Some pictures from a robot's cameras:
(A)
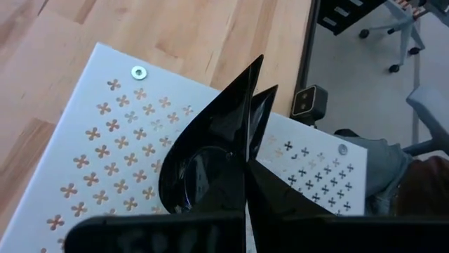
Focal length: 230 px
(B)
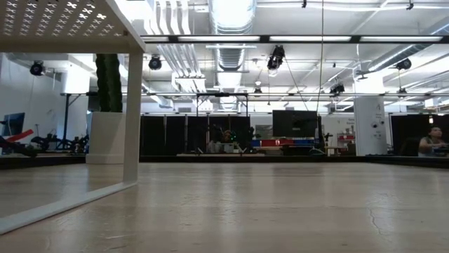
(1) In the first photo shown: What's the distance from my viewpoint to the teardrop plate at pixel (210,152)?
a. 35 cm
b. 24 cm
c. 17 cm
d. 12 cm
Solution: d. 12 cm
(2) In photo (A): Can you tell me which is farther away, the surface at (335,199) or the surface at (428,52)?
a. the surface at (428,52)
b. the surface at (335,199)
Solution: a. the surface at (428,52)
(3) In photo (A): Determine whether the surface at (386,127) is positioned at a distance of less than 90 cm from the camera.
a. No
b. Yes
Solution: a. No
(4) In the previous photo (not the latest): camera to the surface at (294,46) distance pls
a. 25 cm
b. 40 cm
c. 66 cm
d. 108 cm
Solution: b. 40 cm
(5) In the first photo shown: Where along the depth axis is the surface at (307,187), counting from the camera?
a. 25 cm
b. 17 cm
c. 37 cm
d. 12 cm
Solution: b. 17 cm
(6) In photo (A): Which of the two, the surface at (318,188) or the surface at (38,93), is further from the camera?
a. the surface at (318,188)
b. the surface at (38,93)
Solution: b. the surface at (38,93)
